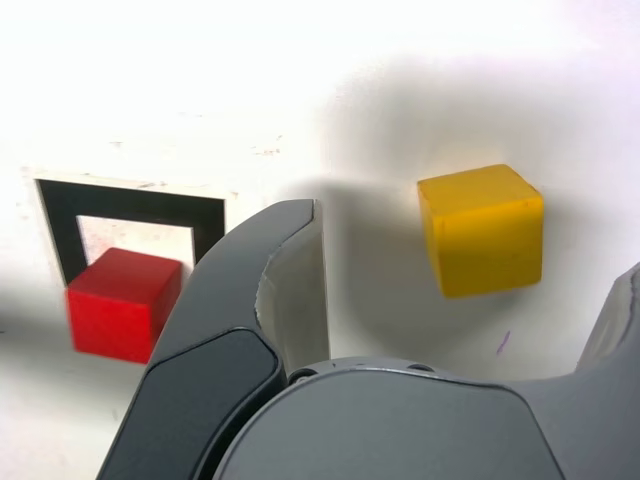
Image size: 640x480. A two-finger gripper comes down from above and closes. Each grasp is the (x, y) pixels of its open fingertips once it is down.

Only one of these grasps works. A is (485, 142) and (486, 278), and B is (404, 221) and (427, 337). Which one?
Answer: A

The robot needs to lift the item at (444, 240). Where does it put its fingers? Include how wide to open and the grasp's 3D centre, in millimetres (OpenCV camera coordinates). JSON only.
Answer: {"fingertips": [[418, 174], [435, 273]], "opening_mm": 53, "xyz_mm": [51, -6, 181]}

